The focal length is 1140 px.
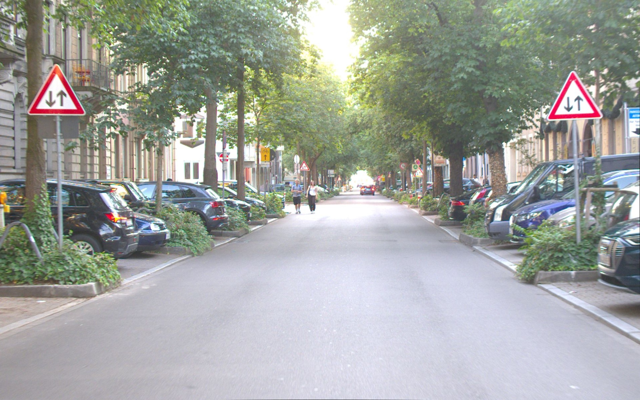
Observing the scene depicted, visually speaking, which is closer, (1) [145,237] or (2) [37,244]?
(2) [37,244]

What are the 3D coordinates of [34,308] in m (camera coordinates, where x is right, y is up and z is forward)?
(-3.72, -1.47, 15.01)

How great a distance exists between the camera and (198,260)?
2440 cm

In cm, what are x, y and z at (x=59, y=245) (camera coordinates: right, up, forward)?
(-390, -74, 1723)

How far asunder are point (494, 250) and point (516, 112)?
15.7 feet

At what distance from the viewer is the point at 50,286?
16.4 m

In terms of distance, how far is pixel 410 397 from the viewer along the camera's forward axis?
8.39 metres

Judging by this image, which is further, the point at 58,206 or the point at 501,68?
the point at 501,68

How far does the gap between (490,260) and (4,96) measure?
15808mm

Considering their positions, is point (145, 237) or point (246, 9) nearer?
point (145, 237)

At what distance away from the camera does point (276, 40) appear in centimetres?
2608

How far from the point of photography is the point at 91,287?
16246mm

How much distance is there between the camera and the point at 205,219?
1072 inches

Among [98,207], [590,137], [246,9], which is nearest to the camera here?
[98,207]

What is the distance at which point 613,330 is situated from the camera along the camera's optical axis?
12.5m

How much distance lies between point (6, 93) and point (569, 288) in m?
20.4

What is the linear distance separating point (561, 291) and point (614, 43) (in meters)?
4.29

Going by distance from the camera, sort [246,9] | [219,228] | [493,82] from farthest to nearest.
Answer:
[219,228] → [493,82] → [246,9]

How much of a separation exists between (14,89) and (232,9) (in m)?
9.86

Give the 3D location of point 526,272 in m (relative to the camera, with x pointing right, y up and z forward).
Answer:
(3.48, -1.26, 19.05)

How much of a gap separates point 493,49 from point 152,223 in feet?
36.4

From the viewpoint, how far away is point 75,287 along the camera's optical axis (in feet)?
52.8

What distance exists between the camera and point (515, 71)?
30390mm
